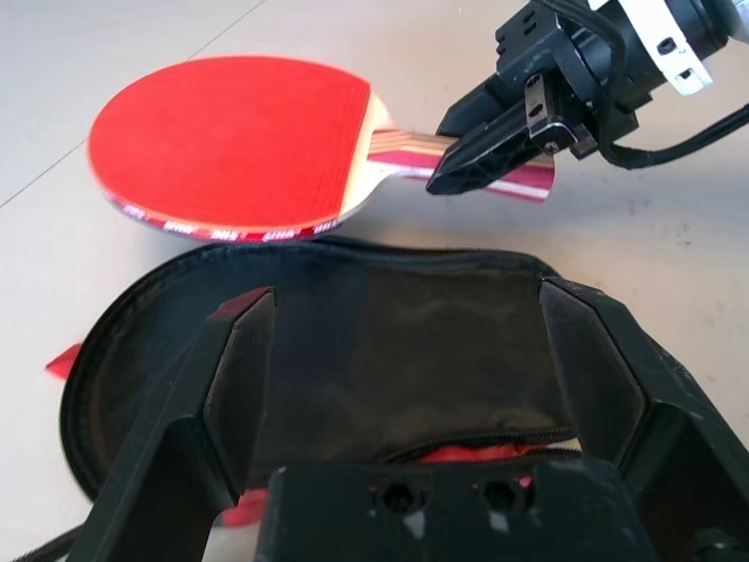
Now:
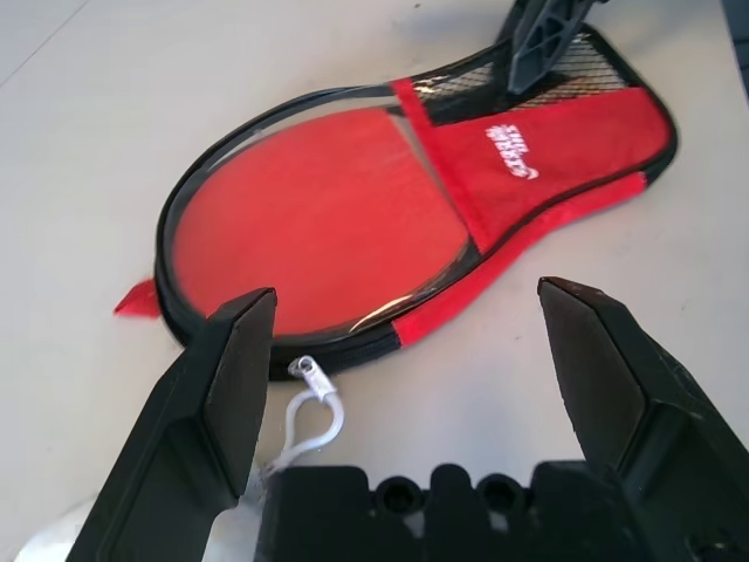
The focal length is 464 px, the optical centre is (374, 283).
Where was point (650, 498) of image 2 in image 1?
on the gripper
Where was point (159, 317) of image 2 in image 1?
hidden
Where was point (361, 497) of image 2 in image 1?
on the gripper
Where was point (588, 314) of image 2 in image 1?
on the gripper
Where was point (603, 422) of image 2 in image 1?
on the gripper
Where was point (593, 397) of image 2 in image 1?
on the gripper
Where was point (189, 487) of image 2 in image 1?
on the gripper
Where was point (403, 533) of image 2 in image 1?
on the gripper
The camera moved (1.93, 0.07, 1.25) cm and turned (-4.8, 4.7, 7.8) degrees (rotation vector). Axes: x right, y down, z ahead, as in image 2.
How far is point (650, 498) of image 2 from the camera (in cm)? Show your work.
Match in image 1: it moves with the camera, so can't triangulate
Estimated depth ≈ 7.8 cm
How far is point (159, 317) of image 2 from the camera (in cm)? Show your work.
Match in image 1: hidden, so can't triangulate
Estimated depth ≈ 24.5 cm
